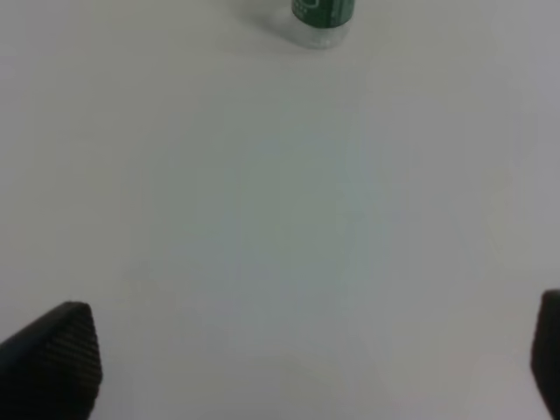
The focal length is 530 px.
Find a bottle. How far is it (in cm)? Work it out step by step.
Location: (319, 28)
Endpoints: (293, 24), (348, 24)
Apparent span = 348 - 293 = 55 px
Actual span ≈ 4.7 cm
Distance = focal length * actual span / apparent span = 530 * 4.7 / 55 = 45.3 cm
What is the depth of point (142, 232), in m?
0.345
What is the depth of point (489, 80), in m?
0.448
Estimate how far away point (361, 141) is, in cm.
39.9
